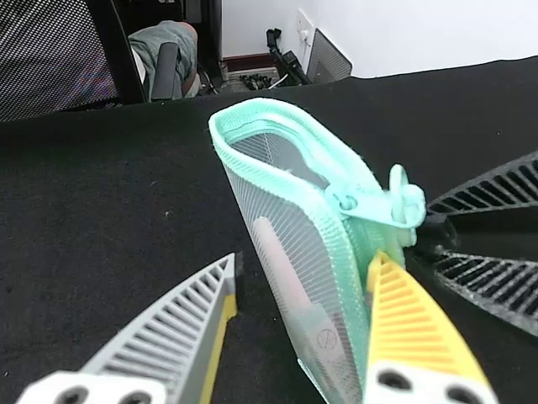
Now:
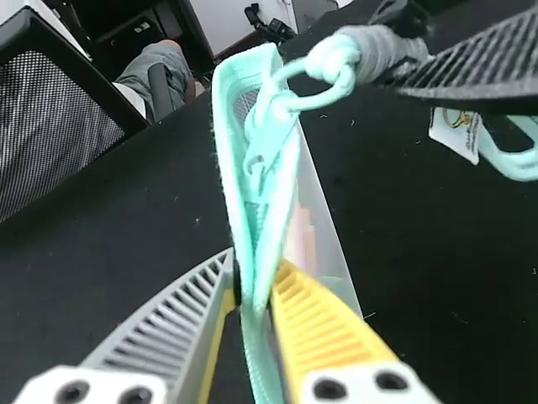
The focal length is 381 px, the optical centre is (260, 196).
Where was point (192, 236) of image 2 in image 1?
[156, 228]
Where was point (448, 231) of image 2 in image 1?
hidden
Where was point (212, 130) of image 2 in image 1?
[207, 134]
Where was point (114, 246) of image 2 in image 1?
[72, 205]
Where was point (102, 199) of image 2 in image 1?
[76, 154]
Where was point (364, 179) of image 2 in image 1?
hidden
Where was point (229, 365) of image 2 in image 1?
hidden
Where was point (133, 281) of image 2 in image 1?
[79, 249]
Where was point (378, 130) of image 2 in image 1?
hidden
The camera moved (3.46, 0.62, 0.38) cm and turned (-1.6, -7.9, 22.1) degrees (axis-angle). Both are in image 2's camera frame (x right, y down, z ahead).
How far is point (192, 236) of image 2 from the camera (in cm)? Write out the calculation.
In image 1: (156, 228)
Lens distortion: small
With the camera's turn undone = (156, 228) rotated by (1.6, 7.9, -22.1) degrees = (227, 243)
Shift in x = 227 − 192 = 35 px
Pixels from centre = 227 − 260 = -33 px
Depth = (focal length × move right − pixels from centre × move ahead) / shift = (381 × 3.46 − (-33) × 0.38) / 35 = (1318.26 − (-12.54)) / 35 = 1330.8 / 35 = 38.0 cm
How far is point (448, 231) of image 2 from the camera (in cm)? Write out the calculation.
In image 1: hidden, so can't triangulate
Depth by eye ≈ 31.1 cm
